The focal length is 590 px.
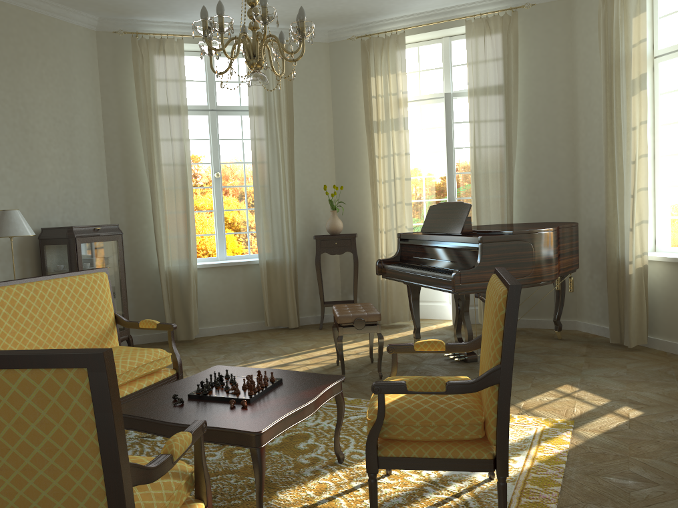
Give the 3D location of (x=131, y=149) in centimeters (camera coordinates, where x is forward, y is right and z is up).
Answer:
(664, -232, 118)

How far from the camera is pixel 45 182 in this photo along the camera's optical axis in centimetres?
586

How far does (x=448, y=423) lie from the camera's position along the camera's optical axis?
2.43 meters

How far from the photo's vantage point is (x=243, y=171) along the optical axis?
7.39 meters

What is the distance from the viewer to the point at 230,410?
9.15 ft

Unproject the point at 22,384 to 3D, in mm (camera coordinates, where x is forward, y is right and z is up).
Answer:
(1526, -816, -336)

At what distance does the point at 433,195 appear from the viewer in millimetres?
7271

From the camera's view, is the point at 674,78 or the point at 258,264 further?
the point at 258,264

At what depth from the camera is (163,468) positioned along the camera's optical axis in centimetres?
174

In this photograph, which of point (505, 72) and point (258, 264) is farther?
point (258, 264)

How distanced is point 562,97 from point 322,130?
2.80 meters

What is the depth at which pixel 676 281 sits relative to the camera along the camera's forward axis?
519cm

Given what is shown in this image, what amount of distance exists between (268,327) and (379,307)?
138 cm

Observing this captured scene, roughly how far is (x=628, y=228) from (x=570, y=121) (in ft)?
4.92

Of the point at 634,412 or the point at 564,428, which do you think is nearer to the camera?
the point at 564,428

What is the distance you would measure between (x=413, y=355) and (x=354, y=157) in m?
2.79

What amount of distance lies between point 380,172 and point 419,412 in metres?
4.82

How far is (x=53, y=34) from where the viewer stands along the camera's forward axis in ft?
19.6

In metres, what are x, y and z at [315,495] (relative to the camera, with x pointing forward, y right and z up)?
(2.93, -0.12, -1.20)

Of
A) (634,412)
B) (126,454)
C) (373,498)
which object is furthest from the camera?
(634,412)

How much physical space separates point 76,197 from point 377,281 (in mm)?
3464

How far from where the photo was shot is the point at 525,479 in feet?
9.83

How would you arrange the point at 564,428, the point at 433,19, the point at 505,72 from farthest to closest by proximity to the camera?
the point at 433,19, the point at 505,72, the point at 564,428
